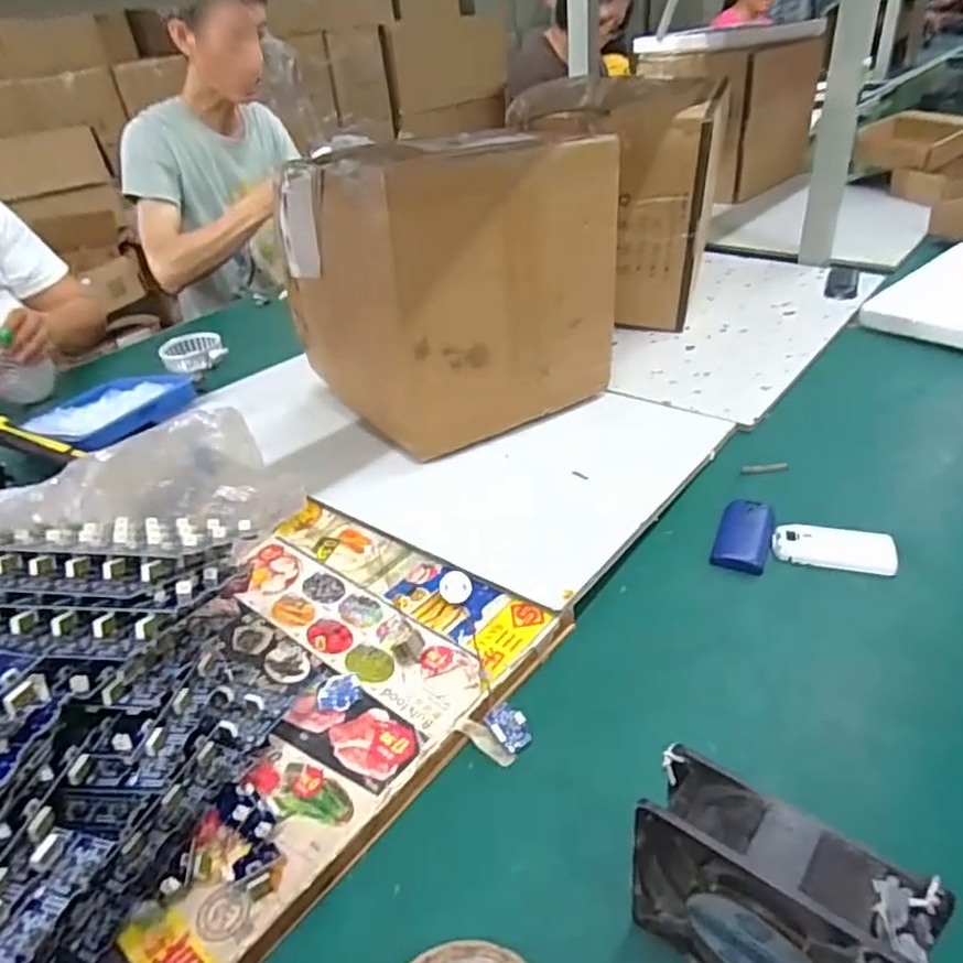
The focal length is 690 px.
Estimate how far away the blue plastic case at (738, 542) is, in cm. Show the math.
Edges: (752, 501), (736, 570)
Real span ≈ 6.4 cm
Span in the image = √((752 - 736)² + (570 - 501)²) = 71 px
Distance = focal length × real span / span in the image = 690 × 6.4 / 71 = 62.2 cm
